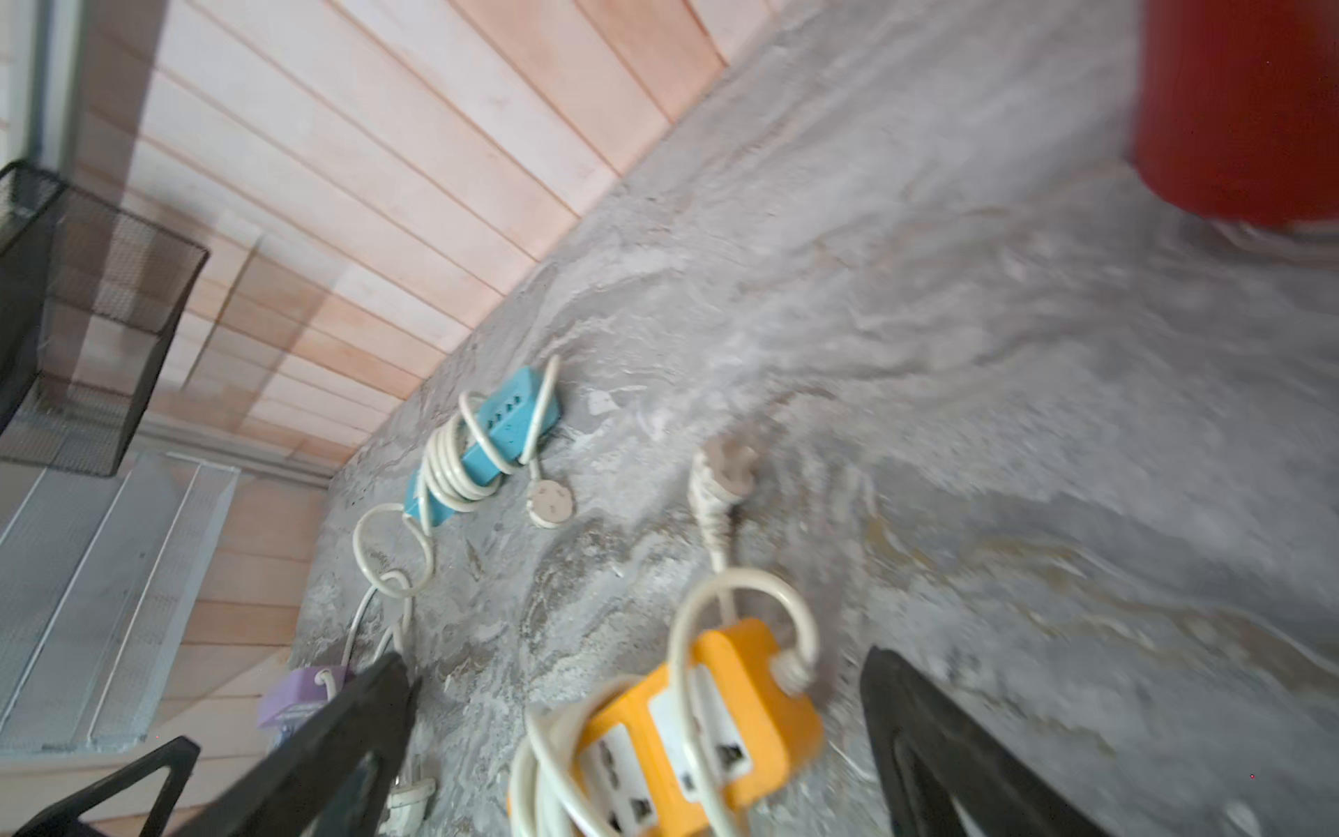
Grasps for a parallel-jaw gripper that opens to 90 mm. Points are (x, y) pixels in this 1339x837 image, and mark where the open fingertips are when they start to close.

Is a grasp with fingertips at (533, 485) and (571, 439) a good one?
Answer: No

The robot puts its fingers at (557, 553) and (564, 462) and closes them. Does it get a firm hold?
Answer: Yes

